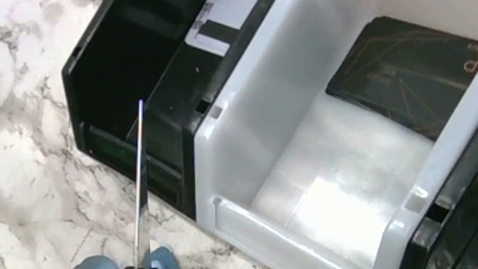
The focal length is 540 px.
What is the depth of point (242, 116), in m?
0.30
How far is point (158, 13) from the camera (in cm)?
38.2
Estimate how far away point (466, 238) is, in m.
0.27
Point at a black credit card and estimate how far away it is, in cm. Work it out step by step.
Pixel: (411, 64)
Opposite edges: (386, 117), (426, 27)
Size in pixels = √((426 - 386)² + (117 - 27)²) = 98 px
Actual size ≈ 5.8 cm
Distance from the camera = focal length × actual size / size in pixels = 540 × 5.8 / 98 = 32.0 cm
